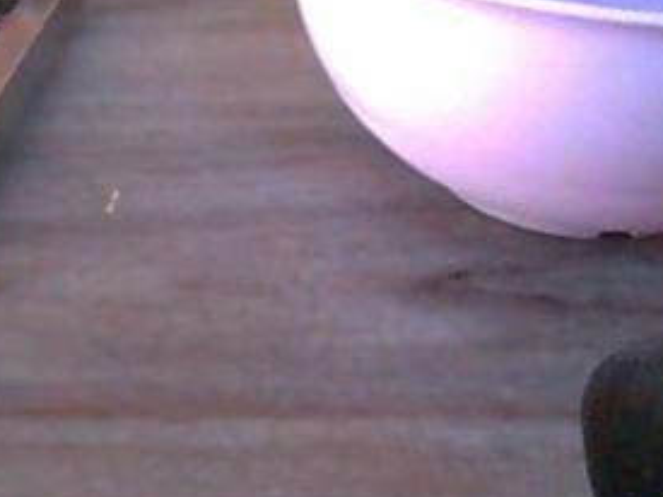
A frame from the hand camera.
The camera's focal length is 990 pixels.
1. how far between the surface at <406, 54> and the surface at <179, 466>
7.9 centimetres
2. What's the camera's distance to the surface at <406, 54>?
16.8 centimetres
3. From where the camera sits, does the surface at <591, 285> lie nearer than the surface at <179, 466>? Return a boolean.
False
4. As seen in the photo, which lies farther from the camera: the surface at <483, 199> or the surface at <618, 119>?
The surface at <483, 199>
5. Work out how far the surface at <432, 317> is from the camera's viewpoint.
19.1 centimetres
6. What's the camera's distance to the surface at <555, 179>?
17.9 centimetres
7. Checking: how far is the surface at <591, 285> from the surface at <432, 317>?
3.5 centimetres
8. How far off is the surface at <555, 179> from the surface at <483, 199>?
2.1 centimetres
